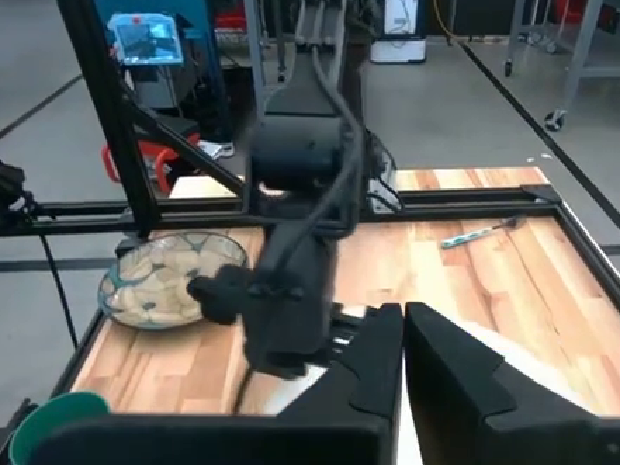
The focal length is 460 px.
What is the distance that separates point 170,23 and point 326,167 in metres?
2.30

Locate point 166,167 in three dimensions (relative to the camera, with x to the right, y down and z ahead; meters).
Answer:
(-0.640, -0.291, 2.142)

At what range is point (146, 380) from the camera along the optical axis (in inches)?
22.75

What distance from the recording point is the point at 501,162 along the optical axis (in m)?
2.59

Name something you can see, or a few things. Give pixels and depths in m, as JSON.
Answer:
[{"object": "thin utensil", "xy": [481, 233], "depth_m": 0.765}]

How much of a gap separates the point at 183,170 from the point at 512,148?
6.317ft

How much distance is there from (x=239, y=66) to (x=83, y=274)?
2.10 m

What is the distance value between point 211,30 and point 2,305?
162.4 centimetres

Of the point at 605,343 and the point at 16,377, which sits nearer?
the point at 605,343

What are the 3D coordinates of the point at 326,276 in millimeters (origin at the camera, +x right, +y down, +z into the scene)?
(13, 31, 319)

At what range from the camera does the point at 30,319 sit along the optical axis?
1806 mm

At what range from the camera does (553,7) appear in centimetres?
392.3

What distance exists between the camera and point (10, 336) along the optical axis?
1740 mm

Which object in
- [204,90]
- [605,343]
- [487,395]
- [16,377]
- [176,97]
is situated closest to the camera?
[487,395]

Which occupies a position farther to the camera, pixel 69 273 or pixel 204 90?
pixel 204 90

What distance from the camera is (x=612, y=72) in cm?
267.8

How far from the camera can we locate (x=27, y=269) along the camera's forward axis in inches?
81.14

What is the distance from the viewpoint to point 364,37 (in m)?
0.48
